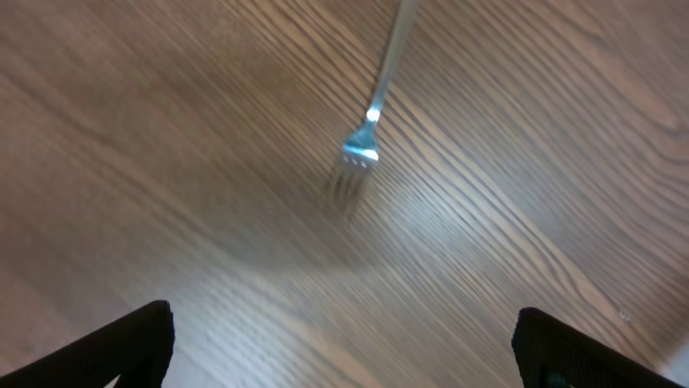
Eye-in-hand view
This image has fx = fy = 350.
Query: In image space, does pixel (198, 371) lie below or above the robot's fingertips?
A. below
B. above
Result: A. below
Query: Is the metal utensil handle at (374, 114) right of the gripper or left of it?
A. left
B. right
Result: B. right
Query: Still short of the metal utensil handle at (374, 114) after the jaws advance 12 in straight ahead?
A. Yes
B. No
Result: B. No
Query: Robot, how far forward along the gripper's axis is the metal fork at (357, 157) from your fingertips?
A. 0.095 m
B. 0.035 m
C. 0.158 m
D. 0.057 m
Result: C. 0.158 m
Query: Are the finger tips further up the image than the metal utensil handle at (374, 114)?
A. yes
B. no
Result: B. no
